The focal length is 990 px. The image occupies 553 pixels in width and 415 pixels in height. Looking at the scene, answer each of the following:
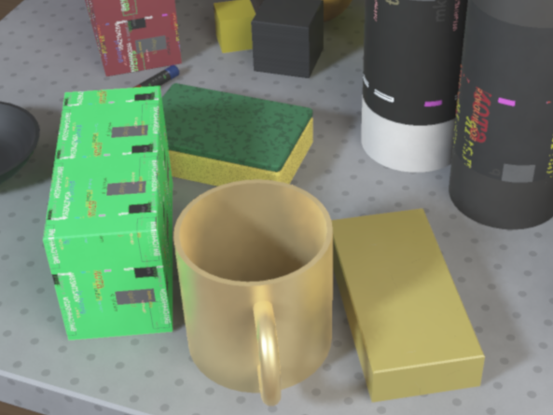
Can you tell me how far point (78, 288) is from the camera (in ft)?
1.813

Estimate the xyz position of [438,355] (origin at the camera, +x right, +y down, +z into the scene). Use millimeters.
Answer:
(87, 80, 528)

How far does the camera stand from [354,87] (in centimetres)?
77.1

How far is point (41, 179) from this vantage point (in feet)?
2.283

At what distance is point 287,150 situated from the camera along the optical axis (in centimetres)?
66.3

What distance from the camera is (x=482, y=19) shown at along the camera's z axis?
0.561 m

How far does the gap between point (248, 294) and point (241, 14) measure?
0.367 m

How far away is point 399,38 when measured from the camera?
62.4 centimetres

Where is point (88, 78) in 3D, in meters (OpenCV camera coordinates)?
(-0.151, -0.103, 0.792)

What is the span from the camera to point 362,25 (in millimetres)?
842

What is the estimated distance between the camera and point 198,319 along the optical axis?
52.6 cm

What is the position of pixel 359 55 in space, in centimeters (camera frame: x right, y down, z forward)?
(6.8, -12.4, 80.6)

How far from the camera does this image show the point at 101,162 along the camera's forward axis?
1.887 feet
